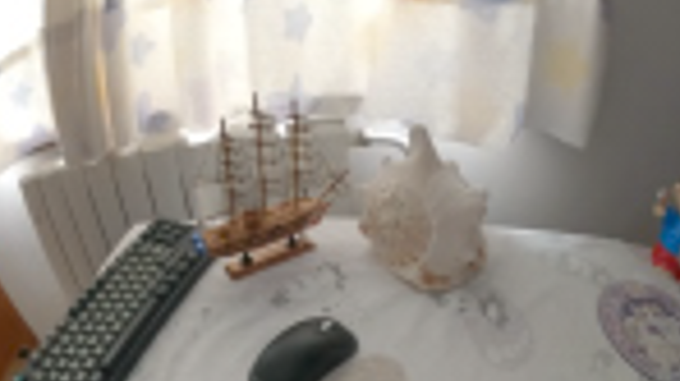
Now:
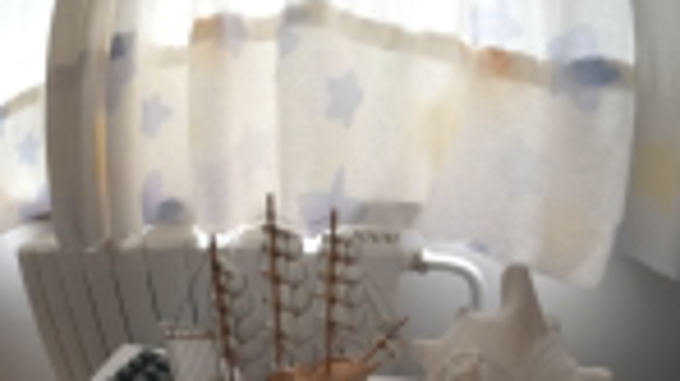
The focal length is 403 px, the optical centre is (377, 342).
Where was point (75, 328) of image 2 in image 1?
[78, 233]
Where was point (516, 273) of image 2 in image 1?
[419, 129]
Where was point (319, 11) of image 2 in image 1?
out of view
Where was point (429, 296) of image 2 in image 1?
[372, 162]
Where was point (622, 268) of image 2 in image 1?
[535, 140]
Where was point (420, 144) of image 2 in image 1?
[359, 50]
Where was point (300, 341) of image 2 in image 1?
[277, 180]
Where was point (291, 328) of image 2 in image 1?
[271, 174]
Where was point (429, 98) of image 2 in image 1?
[365, 16]
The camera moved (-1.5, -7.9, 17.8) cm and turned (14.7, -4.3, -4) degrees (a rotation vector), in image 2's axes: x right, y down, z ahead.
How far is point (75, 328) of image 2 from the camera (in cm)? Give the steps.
In image 1: (78, 233)
Lens distortion: too large to triangulate
Estimated depth ≈ 69.2 cm
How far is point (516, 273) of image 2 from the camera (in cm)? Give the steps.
In image 1: (419, 129)
Lens distortion: too large to triangulate
Estimated depth ≈ 31.7 cm
